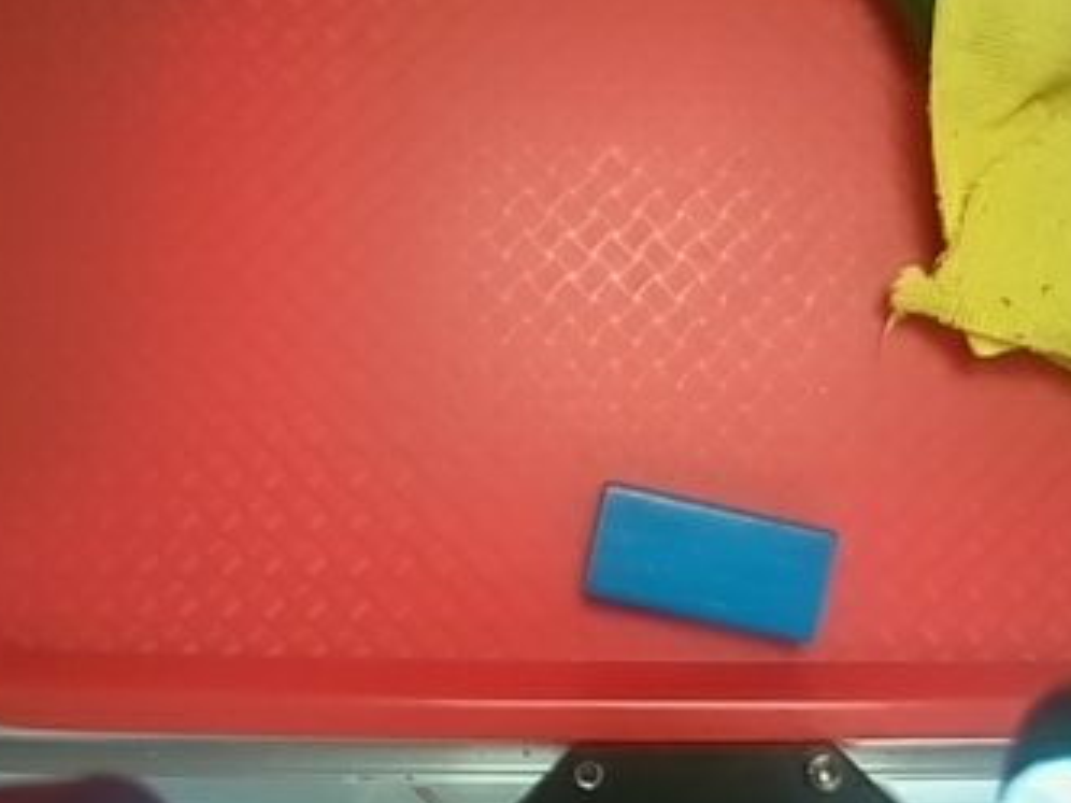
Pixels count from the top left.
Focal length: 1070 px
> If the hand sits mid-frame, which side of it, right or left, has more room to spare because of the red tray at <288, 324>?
Right
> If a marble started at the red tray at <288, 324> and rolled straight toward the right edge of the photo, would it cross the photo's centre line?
Yes
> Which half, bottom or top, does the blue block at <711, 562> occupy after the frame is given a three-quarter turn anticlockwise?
Bottom
